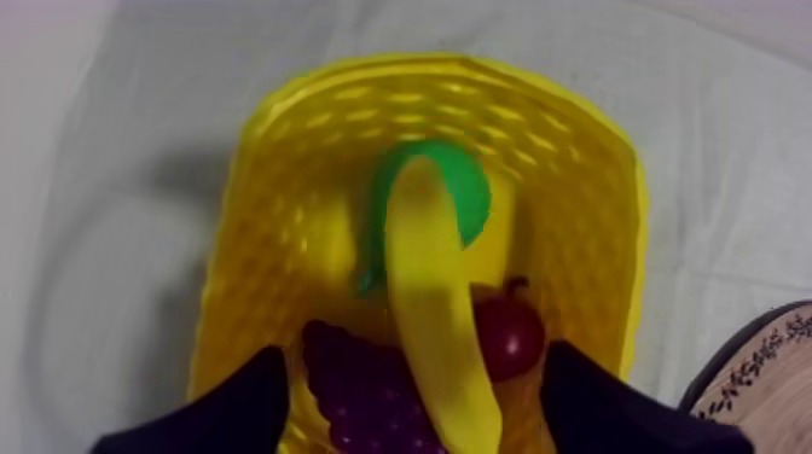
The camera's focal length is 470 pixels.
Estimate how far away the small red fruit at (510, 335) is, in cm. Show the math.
Real size ≈ 4.7 cm
Opposite edges: (495, 296), (525, 373)
Apparent size = √((525 - 495)² + (373 - 296)²) = 83 px
Distance from the camera = focal length · real size / apparent size = 470 · 4.7 / 83 = 26.6 cm
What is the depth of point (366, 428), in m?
0.23
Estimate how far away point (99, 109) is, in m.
0.34
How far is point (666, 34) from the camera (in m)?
0.34
